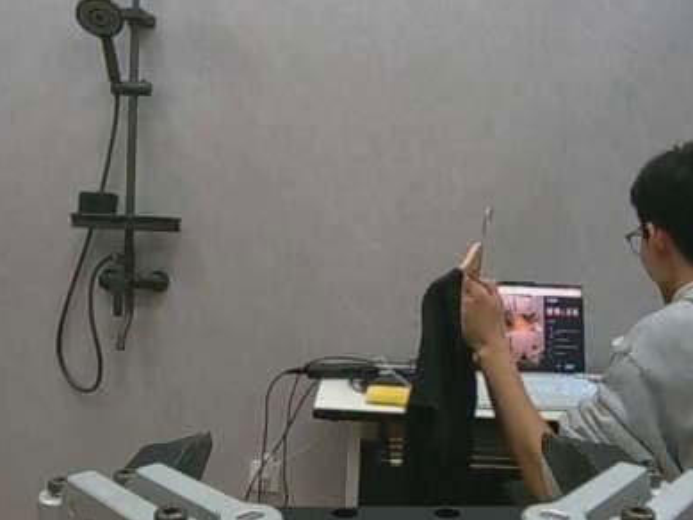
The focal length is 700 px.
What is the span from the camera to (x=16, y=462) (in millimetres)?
2021

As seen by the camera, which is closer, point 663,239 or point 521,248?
point 663,239

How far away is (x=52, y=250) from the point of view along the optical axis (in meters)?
1.987

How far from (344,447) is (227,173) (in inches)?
32.97

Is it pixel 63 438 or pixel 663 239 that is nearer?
pixel 663 239

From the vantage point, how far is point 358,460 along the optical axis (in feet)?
5.631

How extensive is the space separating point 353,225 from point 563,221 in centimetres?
58.0

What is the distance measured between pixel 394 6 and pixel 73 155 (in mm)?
982

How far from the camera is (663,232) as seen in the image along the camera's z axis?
40.97 inches

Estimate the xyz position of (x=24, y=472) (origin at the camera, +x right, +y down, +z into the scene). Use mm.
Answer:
(-947, 627, 2023)

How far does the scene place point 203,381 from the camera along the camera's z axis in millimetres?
1989

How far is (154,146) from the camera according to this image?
196.4cm

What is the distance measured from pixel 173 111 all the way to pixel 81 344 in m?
0.715

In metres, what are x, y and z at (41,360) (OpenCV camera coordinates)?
(-0.878, 0.291, 2.003)

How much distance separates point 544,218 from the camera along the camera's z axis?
1.934 meters

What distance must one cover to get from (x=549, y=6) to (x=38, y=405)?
5.978 feet

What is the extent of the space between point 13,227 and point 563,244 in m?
1.552

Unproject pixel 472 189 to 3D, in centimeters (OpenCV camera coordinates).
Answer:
(35.0, -19.3, 193.7)

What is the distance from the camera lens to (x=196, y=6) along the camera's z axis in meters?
1.942

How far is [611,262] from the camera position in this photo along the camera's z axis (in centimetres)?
193.3

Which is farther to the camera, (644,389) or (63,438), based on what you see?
(63,438)
